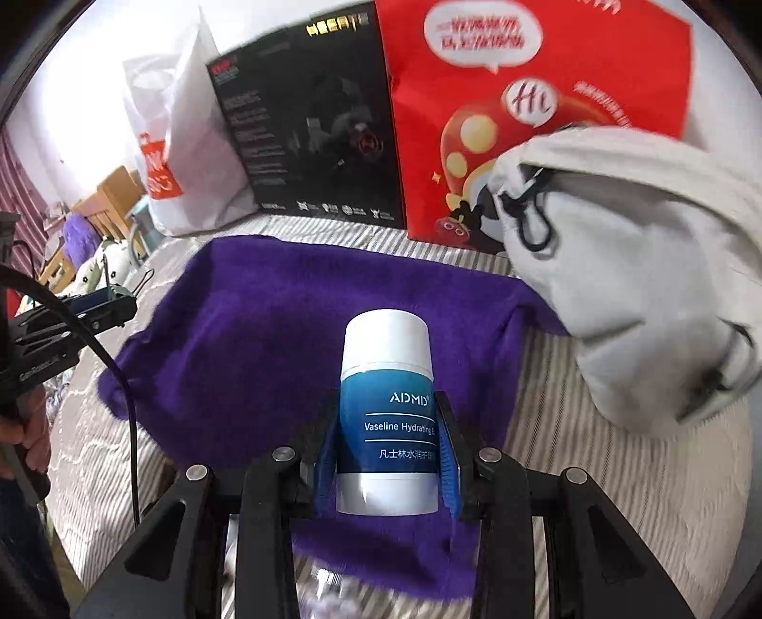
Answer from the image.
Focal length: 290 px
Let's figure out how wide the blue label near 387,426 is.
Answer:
Something like 32 mm.
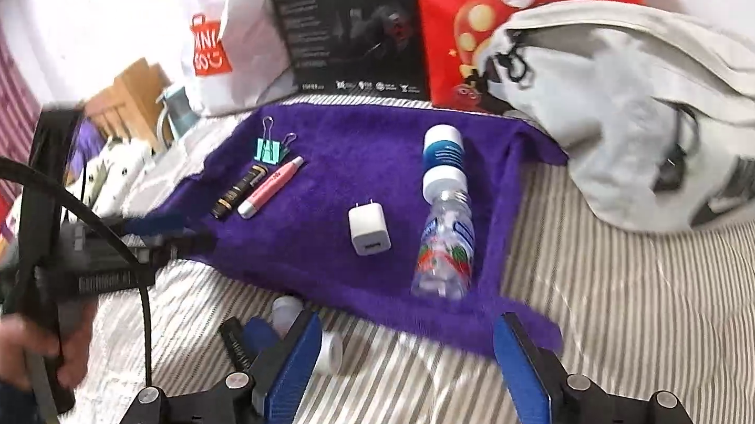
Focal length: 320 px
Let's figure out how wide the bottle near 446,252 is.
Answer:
Something like 36 mm.
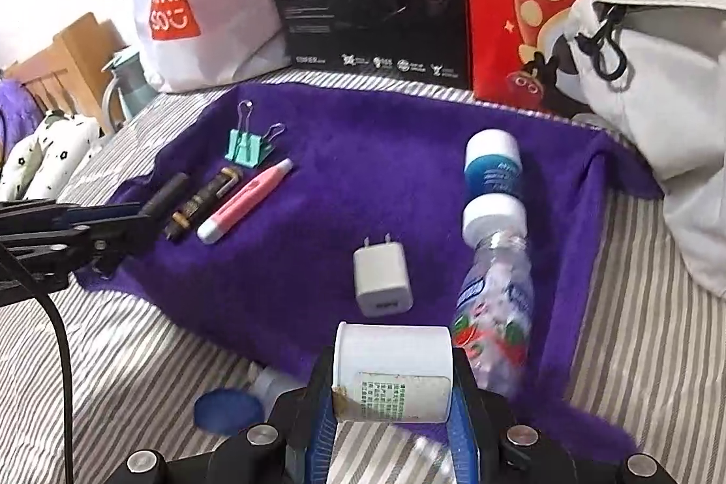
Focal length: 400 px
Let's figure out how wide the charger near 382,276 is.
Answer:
Something like 27 mm.
